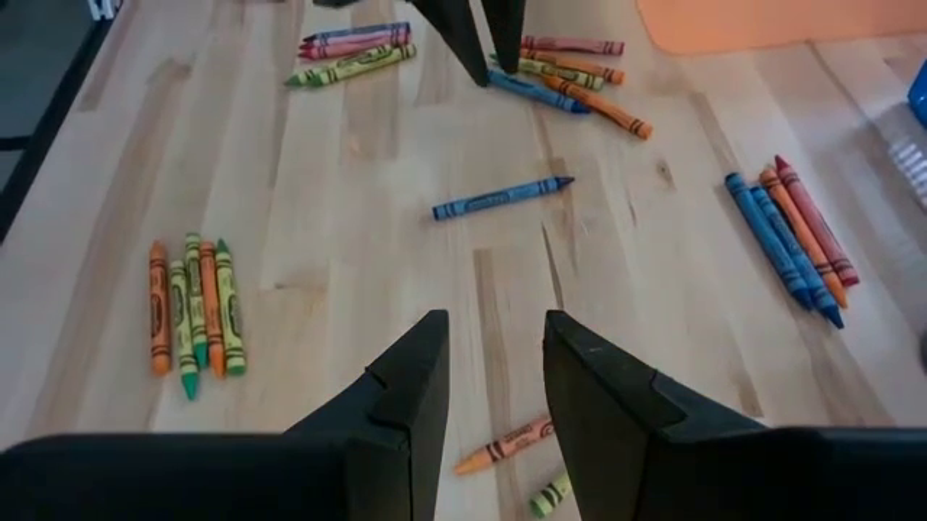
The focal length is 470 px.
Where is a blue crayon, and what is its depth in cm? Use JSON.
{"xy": [777, 255], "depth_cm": 25.9}
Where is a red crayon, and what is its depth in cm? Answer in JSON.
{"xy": [803, 201], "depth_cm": 27.3}
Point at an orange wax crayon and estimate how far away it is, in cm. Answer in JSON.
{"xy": [635, 125], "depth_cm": 31.4}
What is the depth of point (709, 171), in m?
0.298
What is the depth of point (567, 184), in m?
0.301
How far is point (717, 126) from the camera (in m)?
0.316
